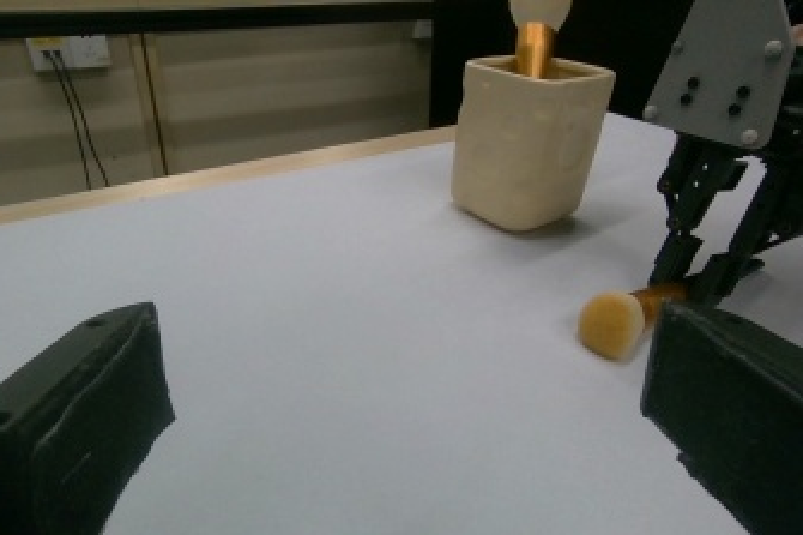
Q1. Width across the cream square cup, please.
a) 173 mm
b) 313 mm
c) 566 mm
d) 96 mm
A1. d

Q2. Estimate the distance between the camera and the cream square cup.
a) 331 mm
b) 230 mm
A2. a

Q3. What depth does the camera see the gold ferrule at (533,49) at?
a) 149 mm
b) 372 mm
c) 235 mm
d) 94 mm
A3. b

